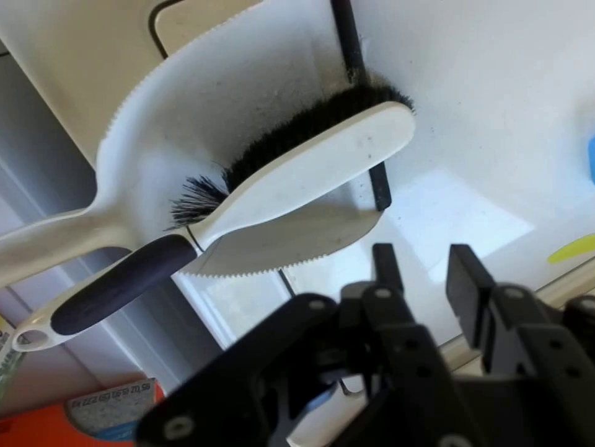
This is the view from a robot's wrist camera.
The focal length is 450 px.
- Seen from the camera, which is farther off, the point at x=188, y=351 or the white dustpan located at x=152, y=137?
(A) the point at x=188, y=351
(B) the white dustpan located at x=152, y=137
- A
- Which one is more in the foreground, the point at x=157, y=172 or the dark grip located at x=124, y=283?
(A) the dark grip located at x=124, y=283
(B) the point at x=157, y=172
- A
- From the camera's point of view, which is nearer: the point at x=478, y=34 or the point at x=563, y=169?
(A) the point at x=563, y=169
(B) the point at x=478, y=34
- B
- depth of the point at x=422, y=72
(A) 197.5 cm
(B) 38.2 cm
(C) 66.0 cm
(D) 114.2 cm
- B
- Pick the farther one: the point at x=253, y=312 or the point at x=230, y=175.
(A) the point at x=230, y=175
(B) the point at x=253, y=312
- B
